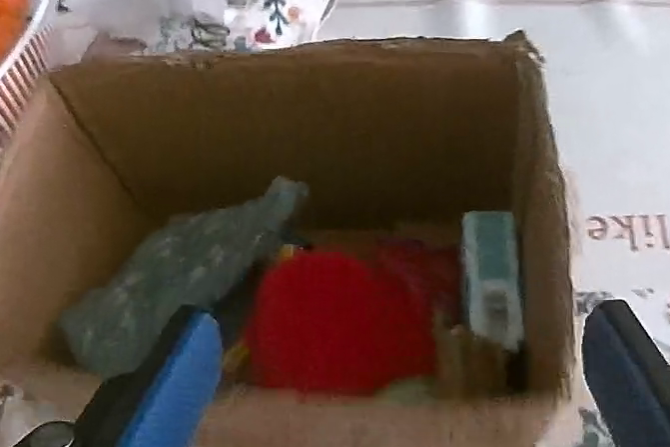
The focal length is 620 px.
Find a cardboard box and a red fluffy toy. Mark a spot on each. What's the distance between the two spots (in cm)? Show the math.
Cardboard box: pixel (419, 130), depth ≈ 29.2 cm
Red fluffy toy: pixel (336, 324), depth ≈ 22.2 cm
Gap across the image ≈ 8.1 cm
Depth gap = 29.2 - 22.2 = 7.0 cm
Straight-line distance = sqrt(gap across the image^2 + depth gap^2) = sqrt(8.1^2 + 7.0^2) = 10.7 cm
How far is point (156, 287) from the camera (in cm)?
24.8
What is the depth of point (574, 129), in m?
0.414
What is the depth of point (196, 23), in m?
0.419
